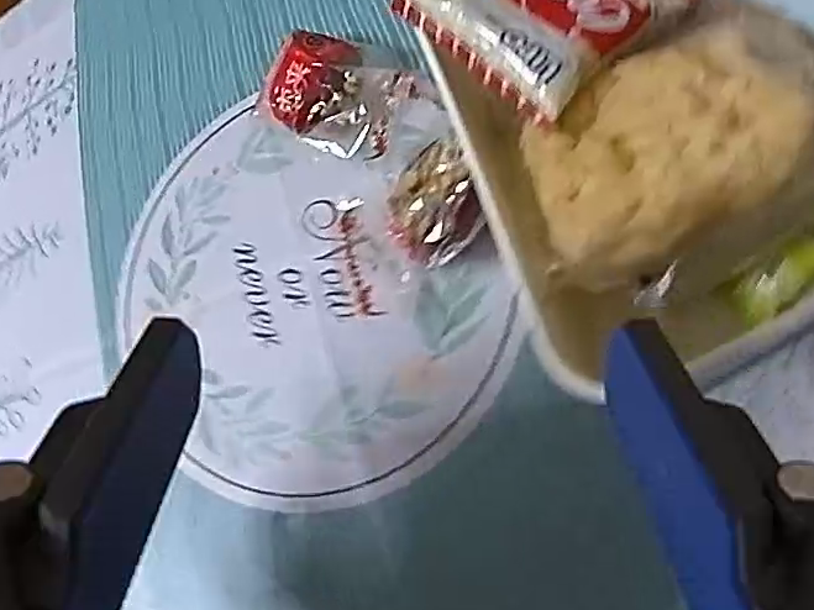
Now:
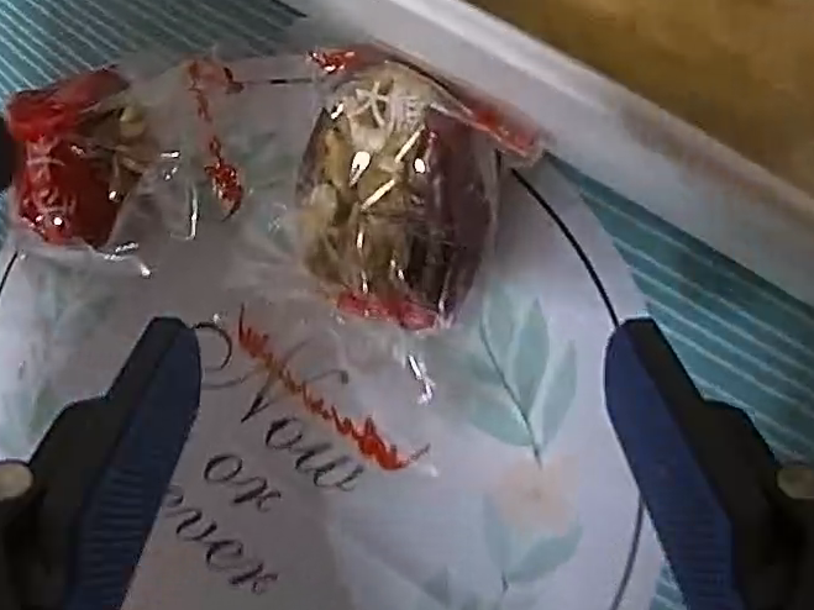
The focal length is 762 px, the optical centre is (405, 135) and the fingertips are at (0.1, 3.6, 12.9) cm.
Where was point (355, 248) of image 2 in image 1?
[410, 208]
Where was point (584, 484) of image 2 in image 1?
[446, 386]
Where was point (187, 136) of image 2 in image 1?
[374, 106]
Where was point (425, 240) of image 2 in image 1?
[440, 224]
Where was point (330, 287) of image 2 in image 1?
[392, 218]
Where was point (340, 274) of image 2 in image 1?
[398, 215]
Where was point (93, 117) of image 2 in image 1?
[334, 70]
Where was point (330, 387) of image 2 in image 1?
[366, 268]
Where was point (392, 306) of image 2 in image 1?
[410, 244]
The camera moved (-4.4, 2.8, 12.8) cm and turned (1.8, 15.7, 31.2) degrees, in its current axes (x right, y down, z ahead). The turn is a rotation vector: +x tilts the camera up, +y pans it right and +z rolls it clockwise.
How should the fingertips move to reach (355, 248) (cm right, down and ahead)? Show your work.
In image 1: (410, 208)
Lens distortion: small
With the camera's turn undone = (410, 208) rotated by (-1.8, -15.7, -31.2) degrees = (252, 277)
Shift in x = 252 - 355 = -103 px
Pixels from centre = 252 - 405 = -153 px
Depth = (focal length · move right - pixels from centre · move ahead) / shift = (762 · (-4.4) - (-153) · 12.8) / (-103) = (-3352.8 - (-1958.4)) / (-103) = -1394.4 / (-103) = 13.5 cm
Right of the camera = (x - centre x) · depth / focal length = (355 - 405) · 13.5 / 762 = -0.9 cm
Down from the camera = (y - centre y) · depth / focal length = (248 - 135) · 13.5 / 762 = 2.0 cm
From the fingertips = (right, down, depth) - fingertips = (-0.9, 2.0, 13.5) - (0.1, 3.6, 12.9) = (-1.0, -1.6, 0.6) cm
Would closing now pinch that exact spot? maybe
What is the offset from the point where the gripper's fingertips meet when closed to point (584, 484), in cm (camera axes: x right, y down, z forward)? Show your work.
In image 1: (446, 386)
Lens distortion: large, but it has little effect on this depth
With the camera's turn undone = (446, 386) rotated by (-1.8, -15.7, -31.2) degrees = (378, 409)
Shift in x = 378 - 584 = -206 px
Pixels from centre = 378 - 405 = -27 px
Depth = (focal length · move right - pixels from centre · move ahead) / shift = (762 · (-4.4) - (-27) · 12.8) / (-206) = (-3352.8 - (-345.6)) / (-206) = -3007.2 / (-206) = 14.6 cm
Right of the camera ≈ 3.8 cm
Down from the camera ≈ 7.4 cm
From the fingertips = (right, down, depth) - fingertips = (3.8, 7.4, 14.6) - (0.1, 3.6, 12.9) = (3.7, 3.8, 1.7) cm
Would closing now pinch that exact spot? no
